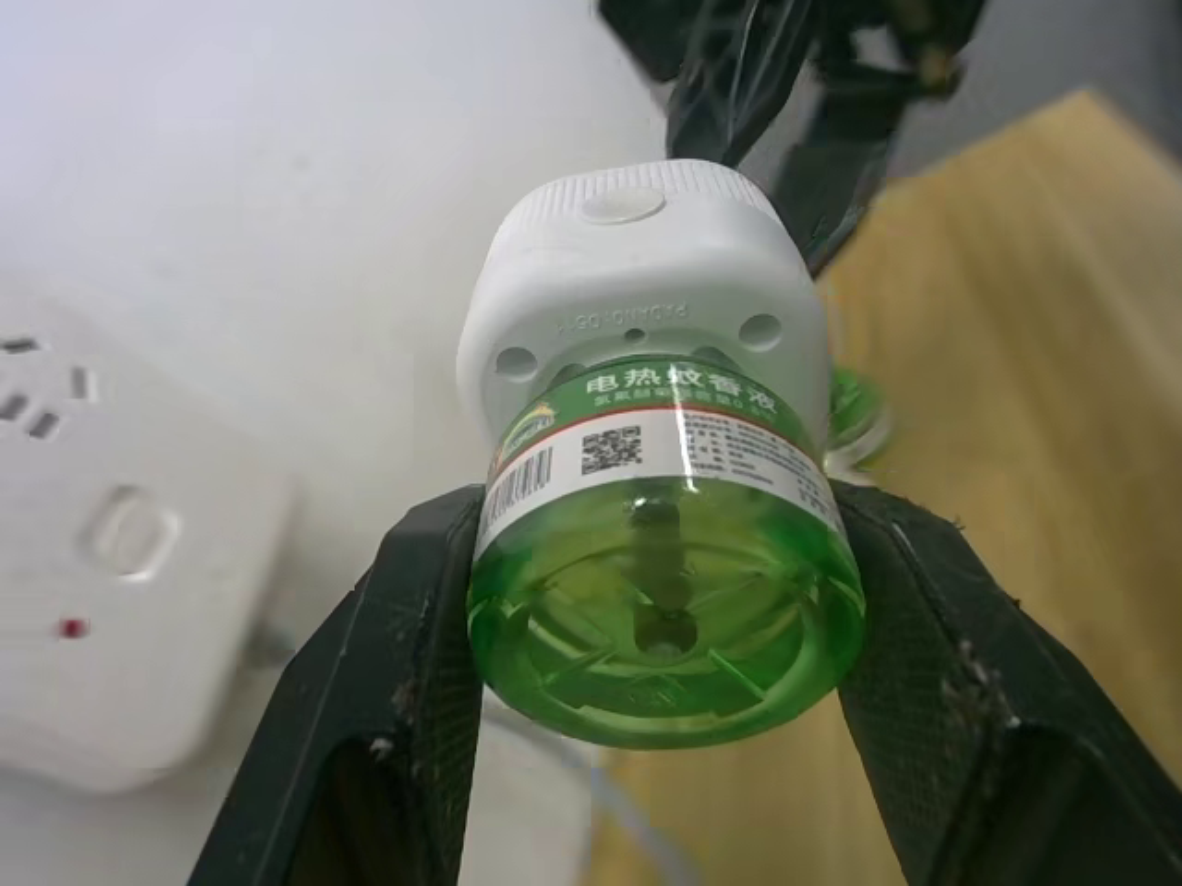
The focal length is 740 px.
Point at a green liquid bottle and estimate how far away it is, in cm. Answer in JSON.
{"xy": [667, 591], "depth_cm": 7.1}
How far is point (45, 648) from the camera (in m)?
0.137
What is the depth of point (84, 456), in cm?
16.0
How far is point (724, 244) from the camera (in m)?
0.090
